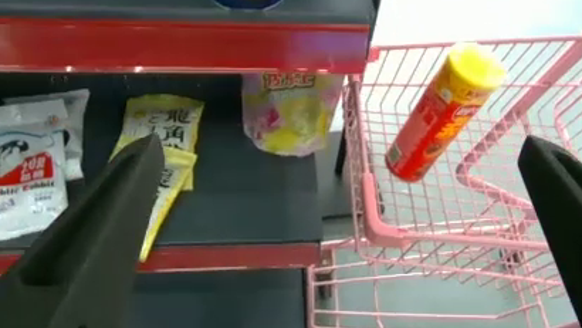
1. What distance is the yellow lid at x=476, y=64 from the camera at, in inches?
20.2
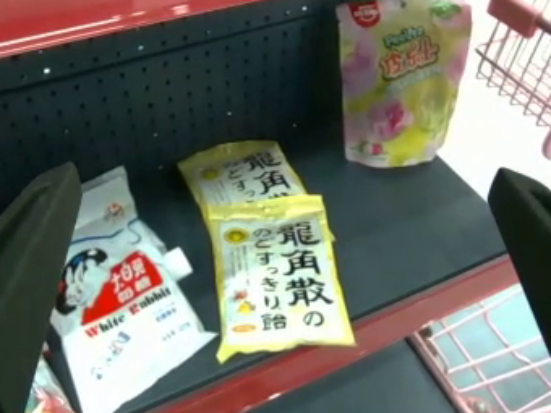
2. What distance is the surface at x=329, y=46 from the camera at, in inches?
25.6
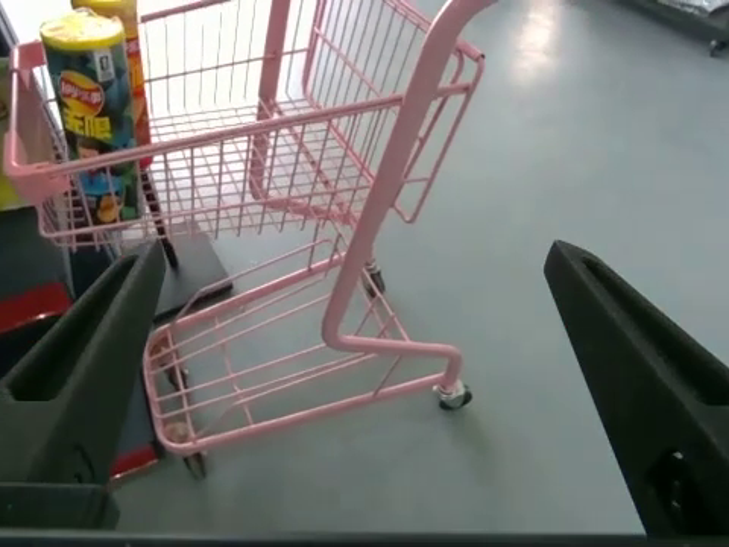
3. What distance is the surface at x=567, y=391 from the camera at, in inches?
46.8
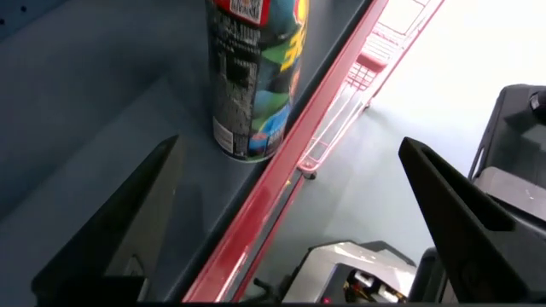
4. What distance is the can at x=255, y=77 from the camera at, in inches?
6.0
